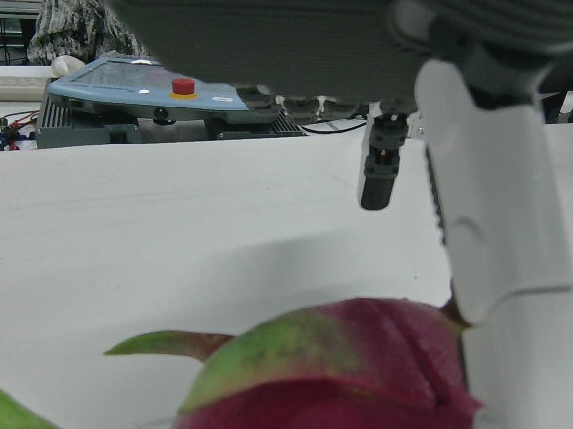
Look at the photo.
What's the distance to the spot at (202, 300) from the camera position?
Answer: 291 millimeters
Estimate depth: the fruit at (323, 390).
Answer: 100 millimeters
Please report the distance between the lens and the spot at (474, 321).
Answer: 73 millimeters
Camera distance of the spot at (401, 224)?
Answer: 390 millimeters
How far would I have to move to get from the spot at (472, 59) to the fruit at (323, 390) in a straight line?
Answer: 72 millimeters
How far is the spot at (185, 369) from where the picture was taken?
Answer: 244 millimeters
Who's closer to the camera, the spot at (326, 286) or the spot at (487, 98)?
Answer: The spot at (487, 98)
Where along the depth axis is the spot at (472, 59), counting from the camera?
Answer: 69 millimeters
